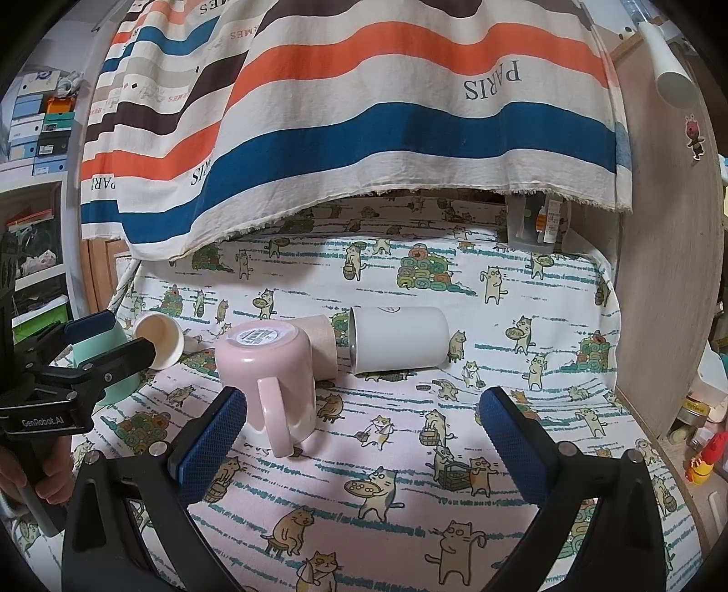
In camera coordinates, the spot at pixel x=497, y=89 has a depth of 257 millimetres.
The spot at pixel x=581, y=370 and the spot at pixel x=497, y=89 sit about 417 millimetres from each other.
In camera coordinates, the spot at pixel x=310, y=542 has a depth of 127 millimetres.
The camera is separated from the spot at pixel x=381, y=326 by 301 millimetres.
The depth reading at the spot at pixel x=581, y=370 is 316 millimetres.
